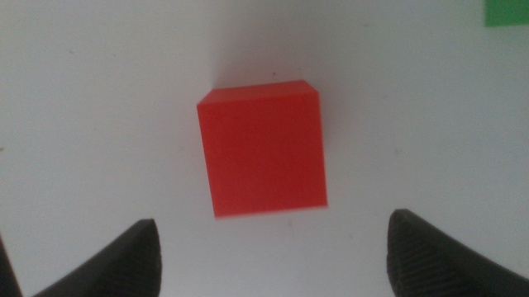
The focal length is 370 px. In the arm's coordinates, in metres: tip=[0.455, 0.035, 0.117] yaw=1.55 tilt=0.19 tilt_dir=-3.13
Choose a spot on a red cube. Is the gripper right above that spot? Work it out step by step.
Red cube: at (264, 148)
Spot straight below the gripper: (277, 206)
Error right in the image ≈ -0.005 m
Error up in the image ≈ 0.025 m
Image right, in the arm's axes = (cos(yaw), sin(yaw)) = (cos(1.55), sin(1.55)) = (0.021, 1.000)
Image up, in the arm's axes = (-sin(yaw), cos(yaw)) = (-1.000, 0.021)
Move = error right × image right + error up × image up = -0.005 × (0.021, 1.000) + 0.025 × (-1.000, 0.021) = (-0.025, -0.004) m
New position = tip + move = (0.455, 0.035) + (-0.025, -0.004) = (0.430, 0.031) m
Distance to move = √((-0.025)² + (-0.004)²) = 0.025 m
Lined up (within 0.02 m)? 0.025 ≥ 0.02, so no
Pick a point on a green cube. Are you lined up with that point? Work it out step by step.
Green cube: at (505, 12)
Spot straight below the gripper: (277, 206)
Error right in the image ≈ 0.113 m
Error up in the image ≈ 0.076 m
Image right, in the arm's axes = (cos(yaw), sin(yaw)) = (cos(1.55), sin(1.55)) = (0.021, 1.000)
Image up, in the arm's axes = (-sin(yaw), cos(yaw)) = (-1.000, 0.021)
Move = error right × image right + error up × image up = 0.113 × (0.021, 1.000) + 0.076 × (-1.000, 0.021) = (-0.074, 0.115) m
New position = tip + move = (0.455, 0.035) + (-0.074, 0.115) = (0.381, 0.150) m
Distance to move = √((-0.074)² + 0.115²) = 0.137 m
Lined up (within 0.02 m)? 0.137 ≥ 0.02, so no
